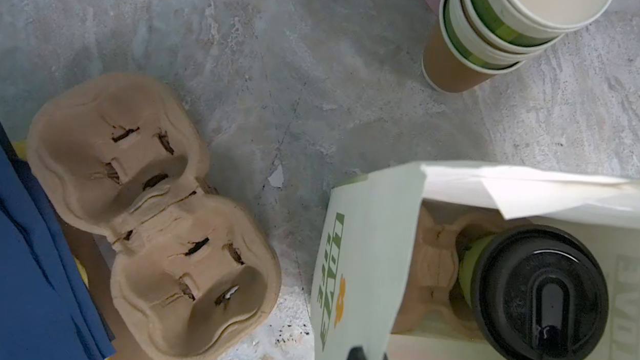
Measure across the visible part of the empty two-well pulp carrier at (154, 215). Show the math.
Real size ≈ 21.6 cm
Edge pixels: (73, 87), (235, 344)
Size in the image = sqrt((235 - 73)^2 + (344 - 87)^2) = 304 px
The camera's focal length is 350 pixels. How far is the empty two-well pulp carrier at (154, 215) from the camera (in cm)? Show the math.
Depth = focal length * real size / size in the image = 350 * 21.6 / 304 = 24.9 cm
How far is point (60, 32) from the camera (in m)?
0.328
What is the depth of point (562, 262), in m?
0.220
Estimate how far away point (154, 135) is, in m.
0.301
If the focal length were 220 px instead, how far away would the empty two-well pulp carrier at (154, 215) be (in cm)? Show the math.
Depth = focal length * real size / size in the image = 220 * 21.6 / 304 = 15.6 cm
